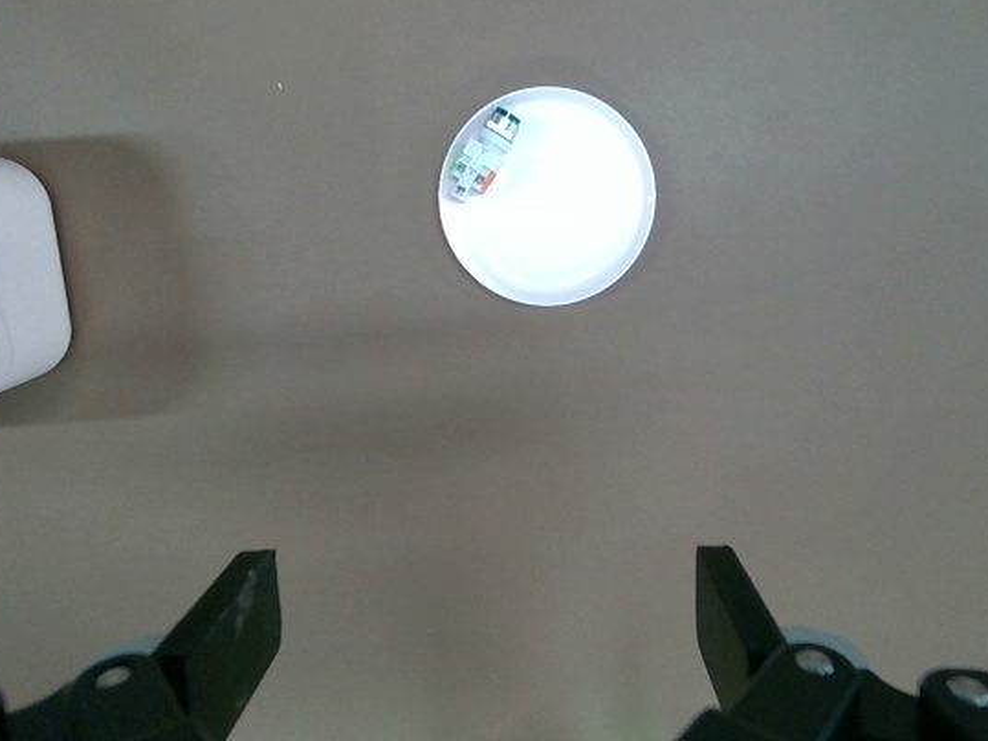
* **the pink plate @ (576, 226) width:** 18.5 cm
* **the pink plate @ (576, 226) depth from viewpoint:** 61.7 cm
